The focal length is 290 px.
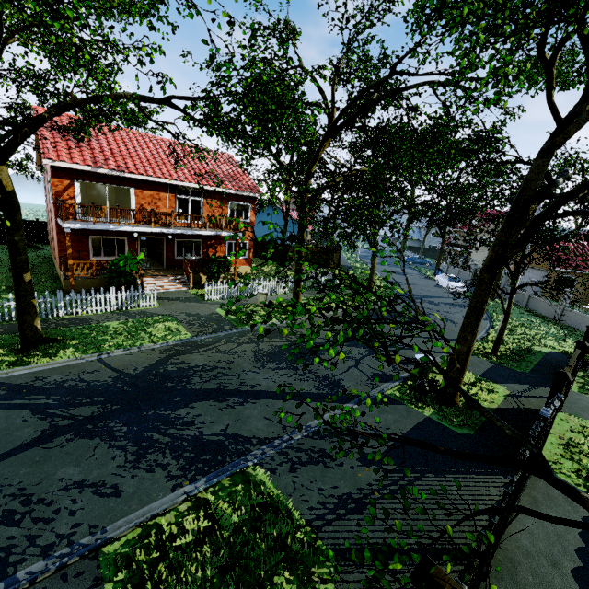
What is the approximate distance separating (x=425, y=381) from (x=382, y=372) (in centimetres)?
175

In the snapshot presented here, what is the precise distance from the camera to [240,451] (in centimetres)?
712

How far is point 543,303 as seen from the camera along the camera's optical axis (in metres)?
24.3

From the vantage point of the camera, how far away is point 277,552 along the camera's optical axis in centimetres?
499

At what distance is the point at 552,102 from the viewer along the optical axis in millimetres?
7359

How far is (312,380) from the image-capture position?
34.6 feet

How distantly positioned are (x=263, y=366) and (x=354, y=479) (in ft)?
17.6

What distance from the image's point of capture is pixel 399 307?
21.5m

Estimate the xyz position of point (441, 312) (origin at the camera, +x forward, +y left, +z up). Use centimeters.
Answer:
(2155, -1074, -131)

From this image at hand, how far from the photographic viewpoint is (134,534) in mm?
5109

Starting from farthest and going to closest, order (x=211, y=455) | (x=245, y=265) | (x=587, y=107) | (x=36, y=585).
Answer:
(x=245, y=265) → (x=587, y=107) → (x=211, y=455) → (x=36, y=585)

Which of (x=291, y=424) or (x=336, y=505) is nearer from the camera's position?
(x=336, y=505)

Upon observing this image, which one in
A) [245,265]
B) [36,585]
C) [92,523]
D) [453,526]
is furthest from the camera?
[245,265]

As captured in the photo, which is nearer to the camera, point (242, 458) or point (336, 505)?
point (336, 505)

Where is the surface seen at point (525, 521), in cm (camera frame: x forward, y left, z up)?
(600, -470, -462)

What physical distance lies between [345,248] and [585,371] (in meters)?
50.6

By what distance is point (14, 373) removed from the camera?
908cm

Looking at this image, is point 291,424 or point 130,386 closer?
point 291,424

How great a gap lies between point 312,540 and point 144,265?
20217 millimetres

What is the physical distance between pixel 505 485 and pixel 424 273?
130 feet

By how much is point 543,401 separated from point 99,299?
65.7ft

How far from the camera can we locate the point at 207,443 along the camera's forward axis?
723cm

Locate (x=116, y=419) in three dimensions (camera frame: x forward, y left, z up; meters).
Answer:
(7.65, 4.63, -3.24)
